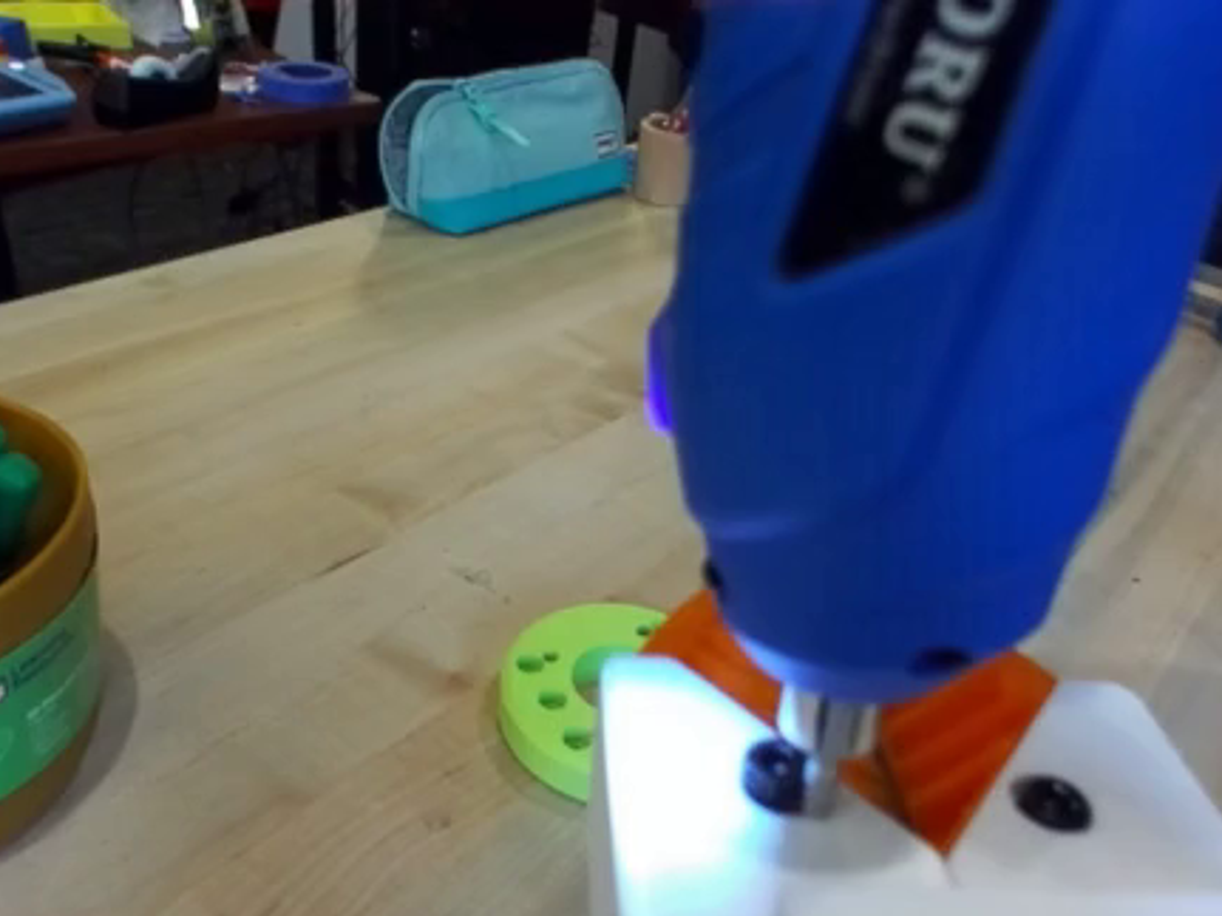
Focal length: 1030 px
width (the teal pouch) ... 10.2 cm
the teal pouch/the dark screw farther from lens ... the teal pouch
